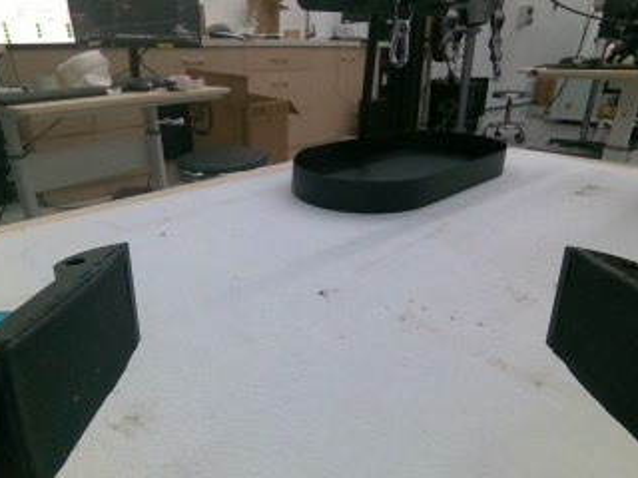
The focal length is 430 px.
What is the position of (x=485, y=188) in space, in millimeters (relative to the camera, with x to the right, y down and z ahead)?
(174, -54, 463)

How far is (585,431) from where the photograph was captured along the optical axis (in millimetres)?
169

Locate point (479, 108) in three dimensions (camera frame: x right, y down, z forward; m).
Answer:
(1.341, -1.100, 3.687)

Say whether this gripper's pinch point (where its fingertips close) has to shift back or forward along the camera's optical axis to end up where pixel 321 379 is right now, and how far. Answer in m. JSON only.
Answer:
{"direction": "forward", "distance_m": 0.079}

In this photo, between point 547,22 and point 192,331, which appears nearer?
point 192,331

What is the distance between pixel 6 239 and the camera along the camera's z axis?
0.325 m

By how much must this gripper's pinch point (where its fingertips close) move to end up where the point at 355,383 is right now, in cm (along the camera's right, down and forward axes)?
(1.1, 5.7, 7.7)

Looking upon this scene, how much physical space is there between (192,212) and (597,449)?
0.328m

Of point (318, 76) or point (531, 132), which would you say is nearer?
point (318, 76)

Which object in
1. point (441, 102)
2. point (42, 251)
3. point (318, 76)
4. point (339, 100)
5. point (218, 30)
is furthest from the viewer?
point (441, 102)

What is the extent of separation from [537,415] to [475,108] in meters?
3.898

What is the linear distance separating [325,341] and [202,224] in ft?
0.614

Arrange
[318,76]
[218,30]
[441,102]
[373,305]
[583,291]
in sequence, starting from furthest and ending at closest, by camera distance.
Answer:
[441,102] → [318,76] → [218,30] → [373,305] → [583,291]

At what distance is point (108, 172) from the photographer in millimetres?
1780

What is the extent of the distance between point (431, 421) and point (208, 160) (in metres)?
1.279

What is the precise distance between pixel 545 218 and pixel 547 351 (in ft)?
0.669

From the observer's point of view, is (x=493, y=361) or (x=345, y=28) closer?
(x=493, y=361)

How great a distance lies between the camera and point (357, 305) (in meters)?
0.247

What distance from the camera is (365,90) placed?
502mm

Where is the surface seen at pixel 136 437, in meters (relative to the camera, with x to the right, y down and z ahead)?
(-0.069, 0.075, 0.159)

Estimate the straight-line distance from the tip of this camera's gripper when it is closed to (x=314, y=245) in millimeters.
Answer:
211

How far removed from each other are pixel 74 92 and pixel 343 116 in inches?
86.69

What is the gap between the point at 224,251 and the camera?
311mm

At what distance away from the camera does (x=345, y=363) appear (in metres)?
0.201

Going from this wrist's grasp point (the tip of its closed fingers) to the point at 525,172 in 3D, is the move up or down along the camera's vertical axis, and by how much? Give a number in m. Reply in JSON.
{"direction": "up", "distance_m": 0.085}

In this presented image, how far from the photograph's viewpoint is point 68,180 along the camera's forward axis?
1.643m

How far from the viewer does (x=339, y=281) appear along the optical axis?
0.895ft
